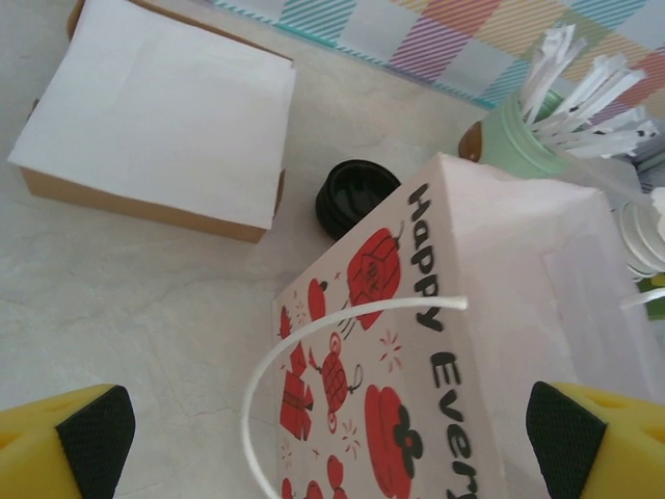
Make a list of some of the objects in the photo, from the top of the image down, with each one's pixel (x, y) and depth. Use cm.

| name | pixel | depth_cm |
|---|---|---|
| white paper sheet | [141, 104] | 35.8 |
| green cup | [502, 139] | 43.6 |
| brown cardboard box | [43, 185] | 32.7 |
| black round container | [352, 189] | 44.3 |
| white paper gift bag | [423, 402] | 17.7 |

